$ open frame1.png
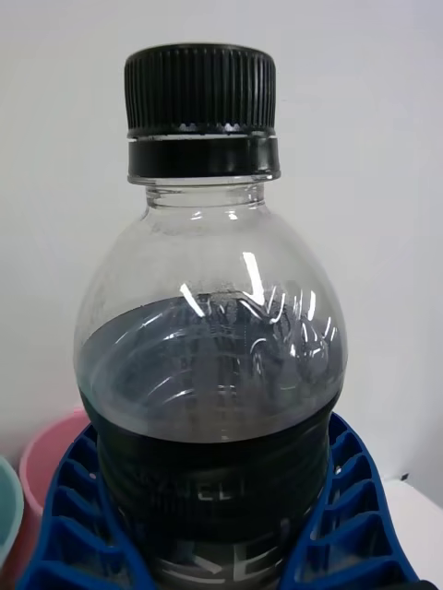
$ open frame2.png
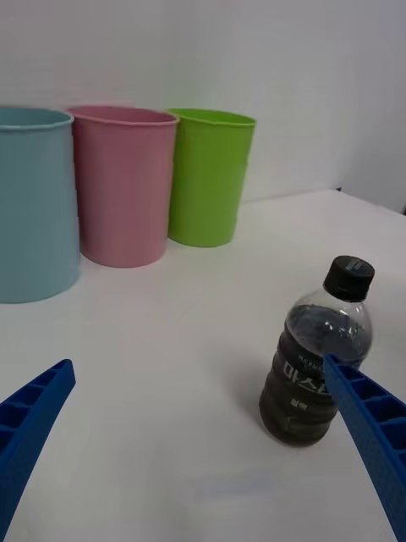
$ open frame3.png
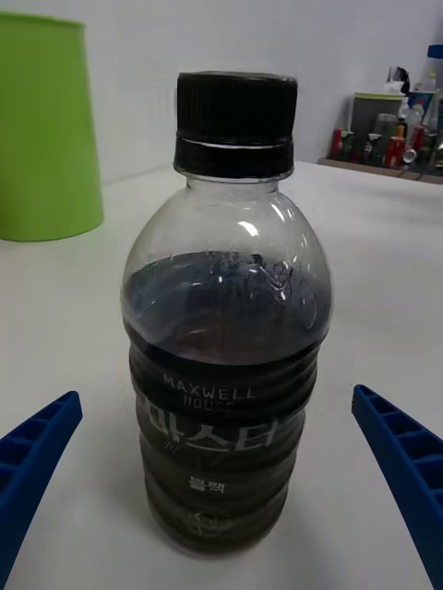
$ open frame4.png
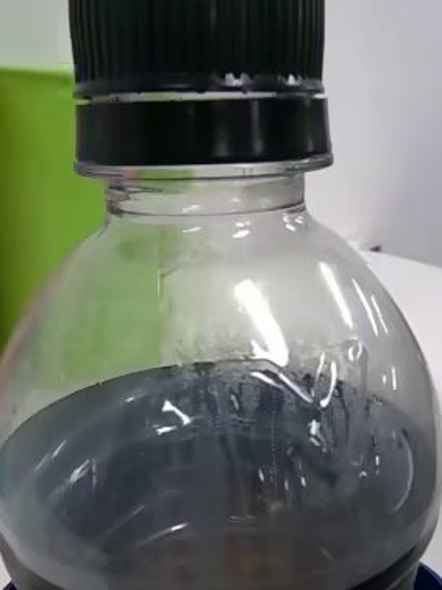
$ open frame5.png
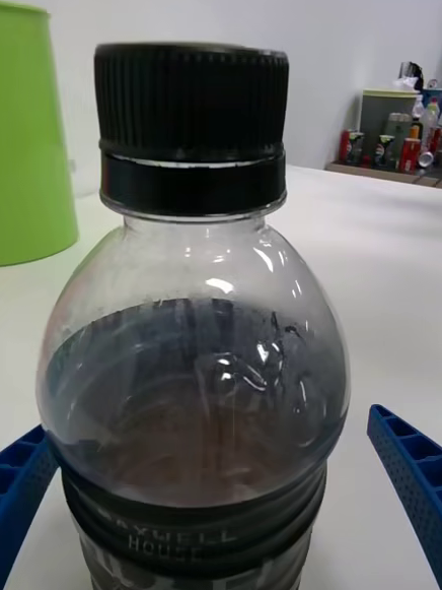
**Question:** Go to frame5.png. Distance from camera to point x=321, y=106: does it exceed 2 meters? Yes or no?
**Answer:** no

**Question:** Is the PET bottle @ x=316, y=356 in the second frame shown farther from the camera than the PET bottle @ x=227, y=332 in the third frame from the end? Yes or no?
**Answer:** yes

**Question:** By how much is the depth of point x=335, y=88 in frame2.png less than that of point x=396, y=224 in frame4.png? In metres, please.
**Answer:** 0.205 meters

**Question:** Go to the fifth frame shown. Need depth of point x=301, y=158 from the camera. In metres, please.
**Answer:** 1.245 meters

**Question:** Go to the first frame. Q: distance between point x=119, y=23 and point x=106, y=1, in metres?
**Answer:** 0.014 meters

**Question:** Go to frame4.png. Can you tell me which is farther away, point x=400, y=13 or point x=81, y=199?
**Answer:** point x=400, y=13

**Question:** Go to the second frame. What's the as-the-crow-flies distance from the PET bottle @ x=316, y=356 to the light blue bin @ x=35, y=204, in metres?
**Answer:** 0.344 meters

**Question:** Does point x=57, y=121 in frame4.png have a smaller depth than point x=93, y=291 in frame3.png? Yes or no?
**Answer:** no

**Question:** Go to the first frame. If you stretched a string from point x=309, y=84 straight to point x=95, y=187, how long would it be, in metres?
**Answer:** 0.224 meters

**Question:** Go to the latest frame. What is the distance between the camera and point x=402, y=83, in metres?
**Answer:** 1.648 meters

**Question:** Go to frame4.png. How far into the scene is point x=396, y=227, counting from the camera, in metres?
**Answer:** 1.037 meters

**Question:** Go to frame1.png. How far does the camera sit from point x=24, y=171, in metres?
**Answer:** 0.270 meters

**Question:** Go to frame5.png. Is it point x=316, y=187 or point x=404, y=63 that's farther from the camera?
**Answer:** point x=404, y=63

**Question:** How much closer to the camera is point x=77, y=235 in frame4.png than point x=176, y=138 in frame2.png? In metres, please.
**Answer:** 0.106 meters

